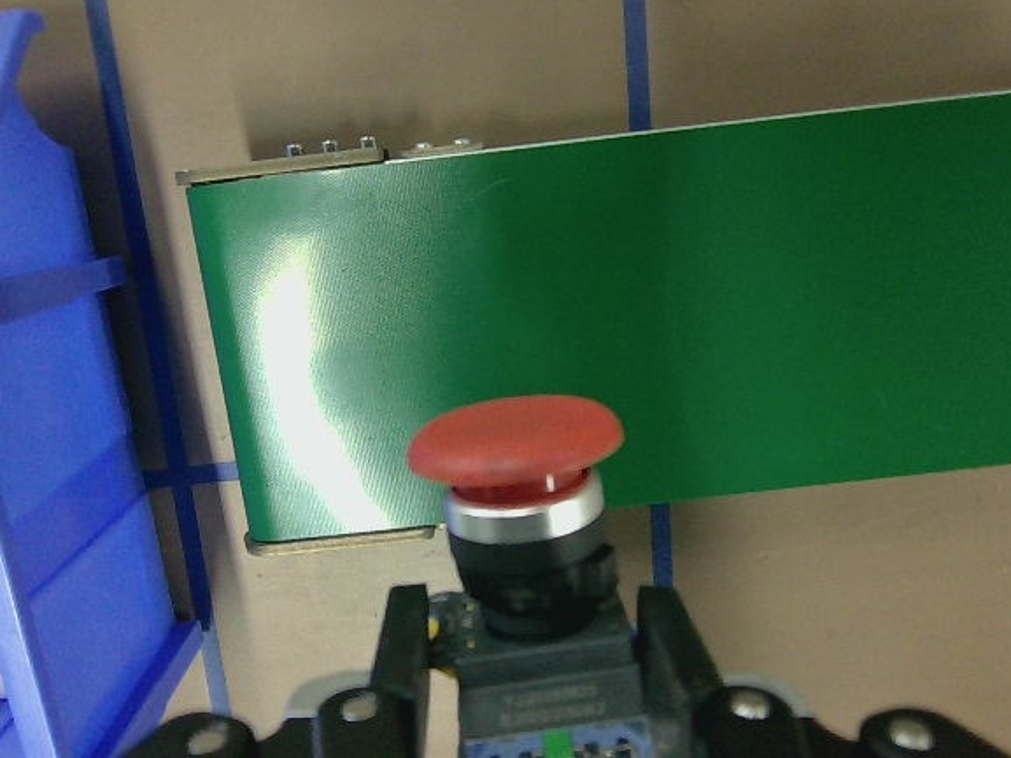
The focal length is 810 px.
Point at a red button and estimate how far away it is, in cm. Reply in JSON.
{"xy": [521, 442], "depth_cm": 14.0}
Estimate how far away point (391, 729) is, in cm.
10.6
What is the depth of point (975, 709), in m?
0.437
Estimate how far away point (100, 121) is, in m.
0.373
